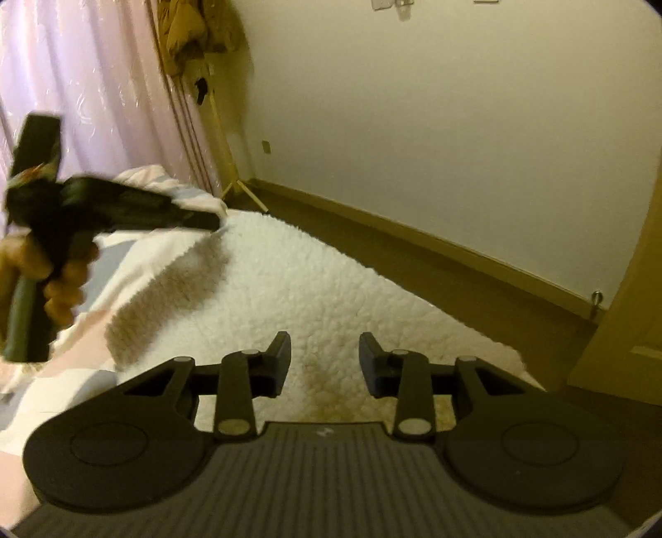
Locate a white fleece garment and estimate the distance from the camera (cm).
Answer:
[314,289], 19.4 cm

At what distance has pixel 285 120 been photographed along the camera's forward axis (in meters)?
1.569

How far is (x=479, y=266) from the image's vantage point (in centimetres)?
116.3

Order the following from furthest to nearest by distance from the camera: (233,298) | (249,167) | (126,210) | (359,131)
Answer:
(249,167), (359,131), (233,298), (126,210)

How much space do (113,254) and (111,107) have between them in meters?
1.517

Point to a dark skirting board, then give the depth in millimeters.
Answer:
(455, 248), 1220 millimeters

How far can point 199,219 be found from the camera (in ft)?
0.673

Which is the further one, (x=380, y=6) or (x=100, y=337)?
(x=380, y=6)

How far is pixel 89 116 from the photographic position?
118.0 cm

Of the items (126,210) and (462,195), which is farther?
(462,195)

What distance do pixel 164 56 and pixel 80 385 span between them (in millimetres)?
1750

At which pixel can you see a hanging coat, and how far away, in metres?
[194, 32], 1.096 metres

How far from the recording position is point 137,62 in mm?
1241

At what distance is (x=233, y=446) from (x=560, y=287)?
1.235 m

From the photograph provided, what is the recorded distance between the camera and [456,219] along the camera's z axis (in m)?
1.148

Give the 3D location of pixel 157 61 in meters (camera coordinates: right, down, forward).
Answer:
(-0.965, -1.163, 1.274)

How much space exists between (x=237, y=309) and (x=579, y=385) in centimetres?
98.0

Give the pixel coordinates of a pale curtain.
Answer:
(83,83)

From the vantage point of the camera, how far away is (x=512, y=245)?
3.303 feet

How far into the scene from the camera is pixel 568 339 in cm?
81.6

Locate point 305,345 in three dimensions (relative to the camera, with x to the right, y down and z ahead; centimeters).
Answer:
(-1.2, 4.3, 16.3)
